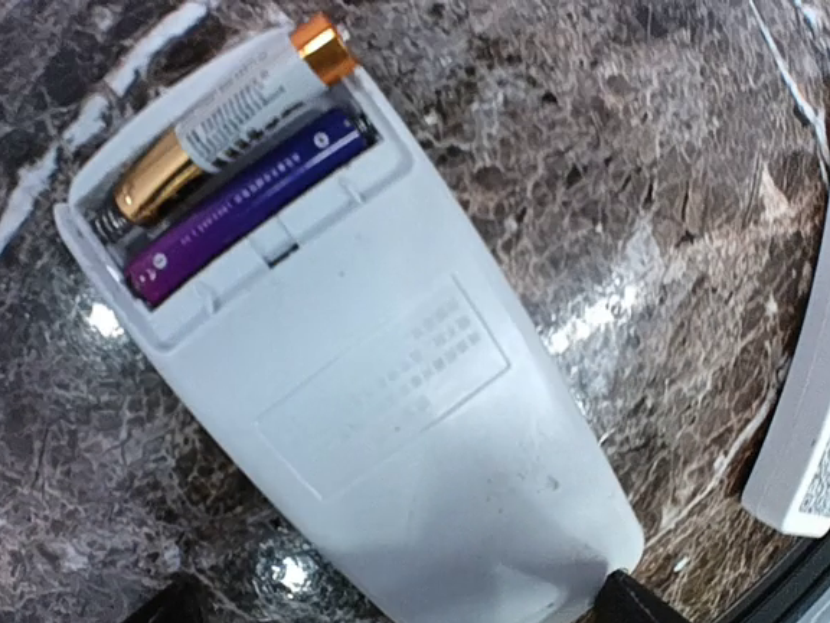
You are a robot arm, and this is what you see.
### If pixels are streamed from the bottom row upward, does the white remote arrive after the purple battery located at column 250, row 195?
No.

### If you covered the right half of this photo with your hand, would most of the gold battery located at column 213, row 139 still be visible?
Yes.

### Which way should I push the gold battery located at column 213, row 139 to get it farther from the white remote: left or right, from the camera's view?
Left.

